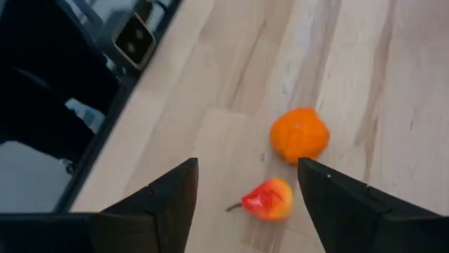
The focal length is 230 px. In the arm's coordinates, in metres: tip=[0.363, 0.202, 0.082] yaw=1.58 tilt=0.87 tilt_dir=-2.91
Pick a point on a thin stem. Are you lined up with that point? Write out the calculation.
Thin stem: pixel (233, 206)
Spot straight below the gripper: (260, 189)
Offset right in the picture ≈ -0.023 m
Offset up in the picture ≈ -0.008 m
Picture right, in the arm's axes = (cos(yaw), sin(yaw)) = (cos(1.58), sin(1.58)) = (-0.009, 1.000)
Picture up, in the arm's axes = (-sin(yaw), cos(yaw)) = (-1.000, -0.009)
Move = offset right × picture right + offset up × picture up = -0.023 × (-0.009, 1.000) + (-0.008) × (-1.000, -0.009) = (0.008, -0.023) m
New position = tip + move = (0.363, 0.202) + (0.008, -0.023) = (0.371, 0.179) m
Distance to move = √(0.008² + (-0.023)²) = 0.024 m
Lined up (within 0.02 m)? 0.024 ≥ 0.02, so no
